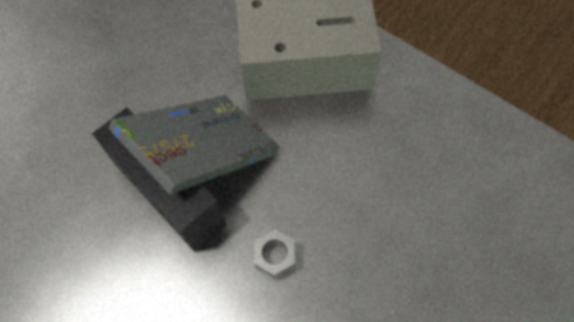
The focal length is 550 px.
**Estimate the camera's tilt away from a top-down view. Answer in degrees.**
Around 25 deg.

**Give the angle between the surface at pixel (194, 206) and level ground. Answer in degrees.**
Around 0 deg.

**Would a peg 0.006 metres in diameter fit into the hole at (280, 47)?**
Yes.

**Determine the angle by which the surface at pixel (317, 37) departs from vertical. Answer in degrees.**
Around 90 deg.

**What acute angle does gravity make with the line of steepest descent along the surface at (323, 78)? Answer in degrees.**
Around 0 deg.

